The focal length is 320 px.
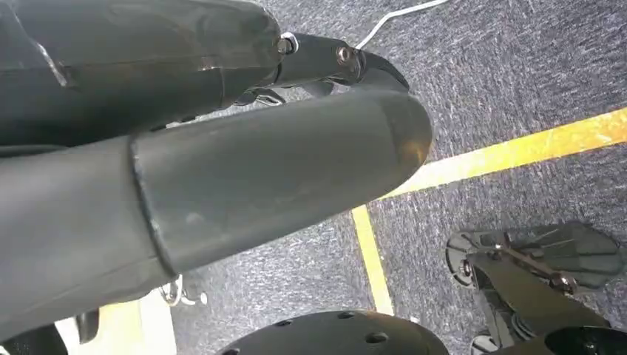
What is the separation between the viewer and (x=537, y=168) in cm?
50.7

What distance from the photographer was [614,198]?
444 mm

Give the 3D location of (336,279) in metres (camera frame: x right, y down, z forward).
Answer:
(0.060, 0.258, 0.824)

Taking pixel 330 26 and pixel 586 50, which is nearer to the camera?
pixel 586 50

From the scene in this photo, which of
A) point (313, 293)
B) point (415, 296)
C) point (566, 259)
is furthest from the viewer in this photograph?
point (313, 293)

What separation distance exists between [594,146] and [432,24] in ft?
1.18

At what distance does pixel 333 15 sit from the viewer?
2.696 feet

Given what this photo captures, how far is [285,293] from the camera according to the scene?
3.104 feet

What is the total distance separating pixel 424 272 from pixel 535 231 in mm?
213

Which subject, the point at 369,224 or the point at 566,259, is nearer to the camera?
the point at 566,259

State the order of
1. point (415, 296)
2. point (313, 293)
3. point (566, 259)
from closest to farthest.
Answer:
point (566, 259) < point (415, 296) < point (313, 293)

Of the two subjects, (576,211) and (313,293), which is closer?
(576,211)

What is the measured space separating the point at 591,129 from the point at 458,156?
0.627 feet

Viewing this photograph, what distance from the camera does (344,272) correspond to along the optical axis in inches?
31.75

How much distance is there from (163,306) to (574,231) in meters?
1.71

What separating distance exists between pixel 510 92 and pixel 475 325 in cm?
41.3

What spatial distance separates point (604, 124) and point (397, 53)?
1.263ft

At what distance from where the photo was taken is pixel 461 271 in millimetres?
562

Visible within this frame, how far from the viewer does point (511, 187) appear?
0.53 meters

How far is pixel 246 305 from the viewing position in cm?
108.6

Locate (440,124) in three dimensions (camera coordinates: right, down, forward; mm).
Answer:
(247, -106, 621)

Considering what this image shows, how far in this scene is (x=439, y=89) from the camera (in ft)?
2.05

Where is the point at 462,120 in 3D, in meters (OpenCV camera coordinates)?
(0.277, -0.108, 0.592)
